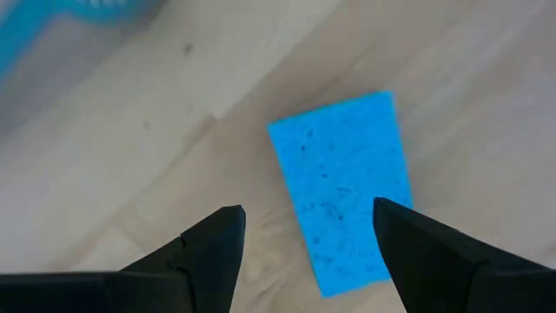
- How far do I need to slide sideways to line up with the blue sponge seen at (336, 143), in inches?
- Estimate: 0.7 inches right.
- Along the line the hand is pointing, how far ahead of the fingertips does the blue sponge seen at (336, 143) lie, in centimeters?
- About 3.7 centimeters along the axis.
